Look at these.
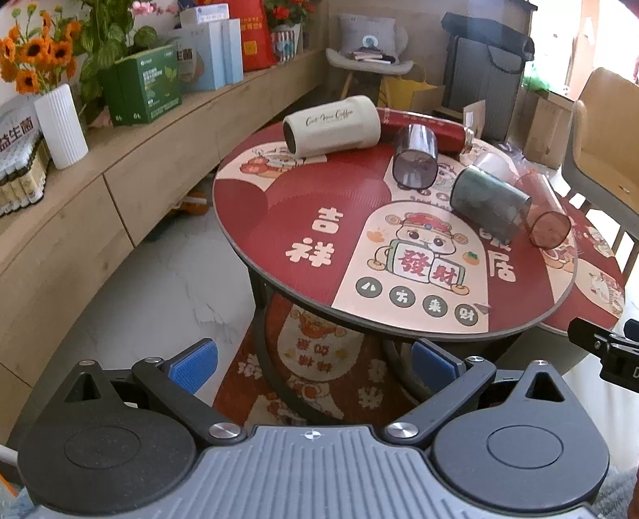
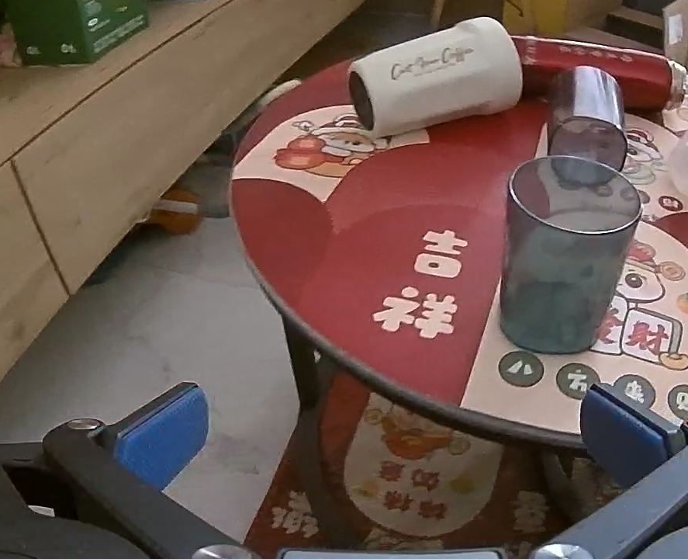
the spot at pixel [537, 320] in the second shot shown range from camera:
11.4 in.
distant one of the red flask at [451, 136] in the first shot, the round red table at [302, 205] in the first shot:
The red flask.
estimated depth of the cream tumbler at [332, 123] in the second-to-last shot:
16.0 in.
